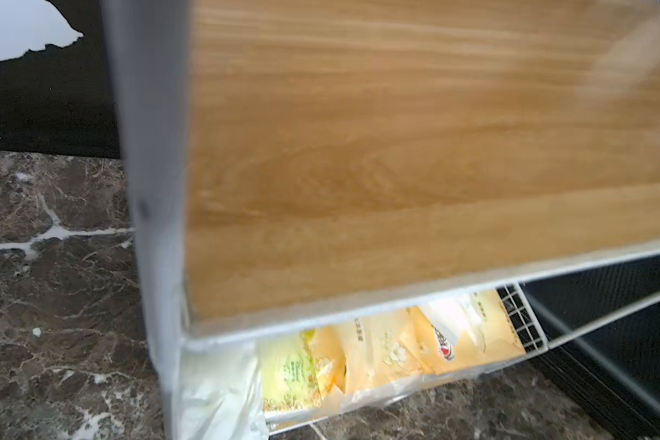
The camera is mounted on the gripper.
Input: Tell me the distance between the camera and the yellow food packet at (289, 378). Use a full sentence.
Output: The z-distance from the camera to the yellow food packet at (289, 378) is 24.0 cm.
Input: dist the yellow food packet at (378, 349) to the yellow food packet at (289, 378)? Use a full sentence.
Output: The direct distance between the yellow food packet at (378, 349) and the yellow food packet at (289, 378) works out to 7.1 cm.
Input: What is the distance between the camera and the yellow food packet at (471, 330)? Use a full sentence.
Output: The distance from the camera to the yellow food packet at (471, 330) comes out to 29.5 cm.
